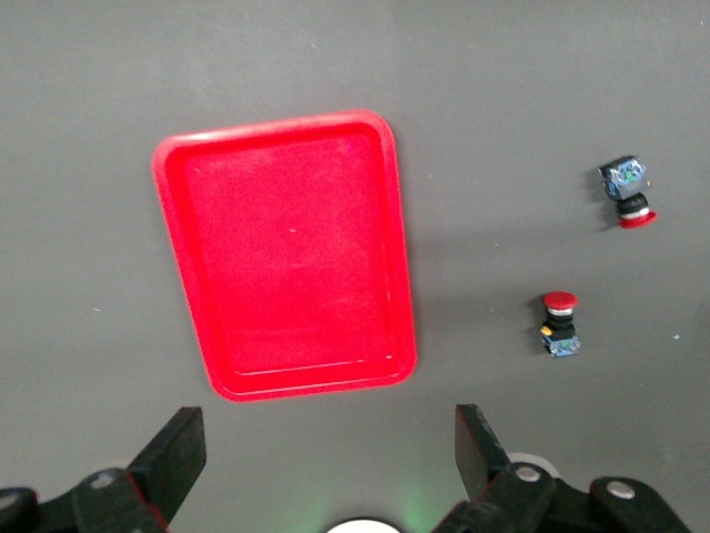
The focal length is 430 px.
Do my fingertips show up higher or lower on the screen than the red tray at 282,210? lower
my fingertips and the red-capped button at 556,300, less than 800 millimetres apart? yes
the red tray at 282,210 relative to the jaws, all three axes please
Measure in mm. 80 millimetres to the left, then 103 millimetres up, then 352 millimetres forward
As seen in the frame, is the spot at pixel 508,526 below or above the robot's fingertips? below
